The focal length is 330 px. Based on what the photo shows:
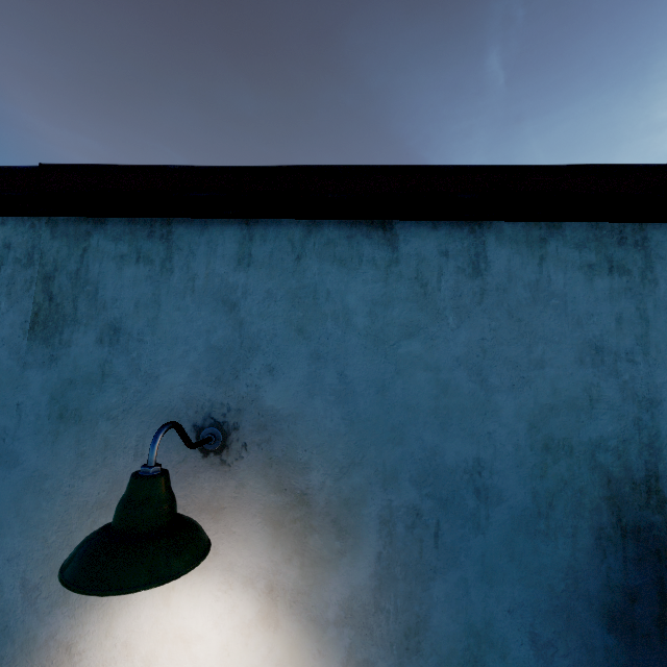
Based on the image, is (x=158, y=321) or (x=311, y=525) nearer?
(x=311, y=525)

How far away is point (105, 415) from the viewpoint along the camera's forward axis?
1.79m

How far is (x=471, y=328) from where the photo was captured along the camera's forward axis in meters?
1.69

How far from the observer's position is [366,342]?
1.72 meters

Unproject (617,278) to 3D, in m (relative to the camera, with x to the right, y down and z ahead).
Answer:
(1.42, -0.27, 1.67)

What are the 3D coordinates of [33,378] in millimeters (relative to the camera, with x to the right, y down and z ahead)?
(-1655, 250, 1842)

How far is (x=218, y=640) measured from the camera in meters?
1.61

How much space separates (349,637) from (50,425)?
73.5 inches

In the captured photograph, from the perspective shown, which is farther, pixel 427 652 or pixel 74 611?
pixel 74 611

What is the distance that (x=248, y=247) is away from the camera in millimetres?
1837

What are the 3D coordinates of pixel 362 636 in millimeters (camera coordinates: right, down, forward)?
(134, 1417, 1561)

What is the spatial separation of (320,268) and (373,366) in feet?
1.94

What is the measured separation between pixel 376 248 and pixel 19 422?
2.16m

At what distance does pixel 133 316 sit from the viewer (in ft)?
6.04

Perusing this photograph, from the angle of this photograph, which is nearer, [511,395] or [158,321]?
[511,395]

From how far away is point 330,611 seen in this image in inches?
62.4

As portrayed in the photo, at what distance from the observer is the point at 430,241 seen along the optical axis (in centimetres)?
176

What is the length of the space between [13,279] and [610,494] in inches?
131

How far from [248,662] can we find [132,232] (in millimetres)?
2283

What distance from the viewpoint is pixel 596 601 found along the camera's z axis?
4.93ft

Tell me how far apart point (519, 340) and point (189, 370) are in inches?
67.4
